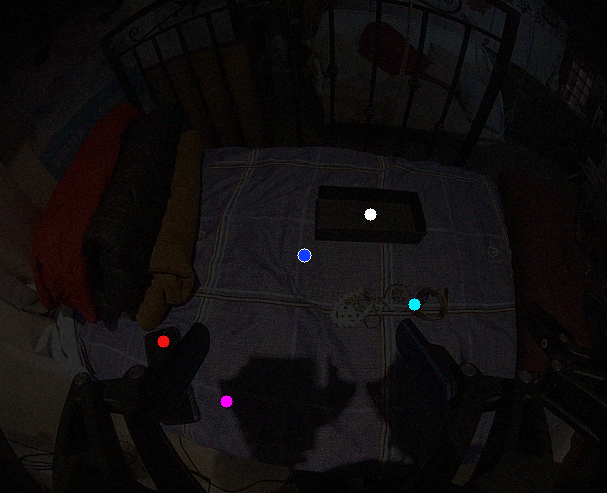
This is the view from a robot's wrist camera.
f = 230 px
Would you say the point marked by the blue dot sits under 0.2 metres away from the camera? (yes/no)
No.

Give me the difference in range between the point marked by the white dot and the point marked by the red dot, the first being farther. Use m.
In this image, the point marked by the white dot is behind the point marked by the red dot by roughly 0.109 metres.

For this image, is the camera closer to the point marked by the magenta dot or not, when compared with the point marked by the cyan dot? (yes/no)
Yes.

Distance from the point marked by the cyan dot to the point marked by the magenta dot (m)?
The point marked by the cyan dot lies at a distance from the point marked by the magenta dot of about 0.342 metres.

